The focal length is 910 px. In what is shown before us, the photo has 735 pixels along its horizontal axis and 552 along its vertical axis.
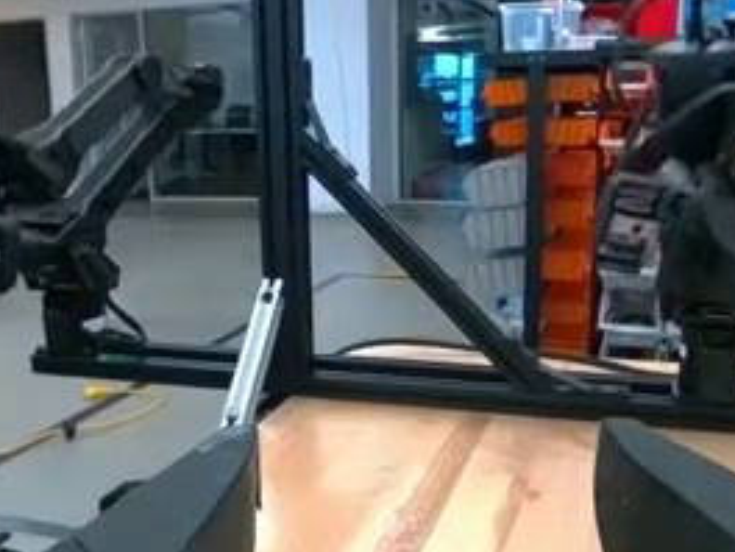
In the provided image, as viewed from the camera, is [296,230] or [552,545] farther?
[296,230]

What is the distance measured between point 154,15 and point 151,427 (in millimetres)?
2914

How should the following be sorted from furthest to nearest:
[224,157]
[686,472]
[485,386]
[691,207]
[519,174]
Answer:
1. [224,157]
2. [519,174]
3. [485,386]
4. [691,207]
5. [686,472]

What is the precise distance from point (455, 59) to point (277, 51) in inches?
183.19

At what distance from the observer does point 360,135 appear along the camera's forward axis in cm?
532.3

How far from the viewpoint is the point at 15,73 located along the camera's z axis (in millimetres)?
5029

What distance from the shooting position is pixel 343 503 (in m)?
0.597

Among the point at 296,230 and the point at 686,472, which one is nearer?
the point at 686,472

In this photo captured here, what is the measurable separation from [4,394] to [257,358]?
2710mm

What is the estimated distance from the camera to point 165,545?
0.071m

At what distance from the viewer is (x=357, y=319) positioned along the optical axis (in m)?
3.592

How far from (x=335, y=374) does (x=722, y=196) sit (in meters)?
0.398

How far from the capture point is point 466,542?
544mm

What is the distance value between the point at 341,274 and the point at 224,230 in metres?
1.444

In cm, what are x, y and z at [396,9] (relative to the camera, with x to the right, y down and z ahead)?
(16.2, -154.8, 531.2)

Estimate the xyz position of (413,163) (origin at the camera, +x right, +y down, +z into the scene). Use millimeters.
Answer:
(262, -658, 5336)

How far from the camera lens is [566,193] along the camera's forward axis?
2727mm

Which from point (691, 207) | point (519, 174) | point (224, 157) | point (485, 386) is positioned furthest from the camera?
point (224, 157)

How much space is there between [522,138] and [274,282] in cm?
214.3

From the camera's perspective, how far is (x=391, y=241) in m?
0.766

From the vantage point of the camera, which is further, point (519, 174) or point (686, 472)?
point (519, 174)

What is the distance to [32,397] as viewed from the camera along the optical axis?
314.0 centimetres

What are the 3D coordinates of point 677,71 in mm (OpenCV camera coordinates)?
(192, -126, 569)
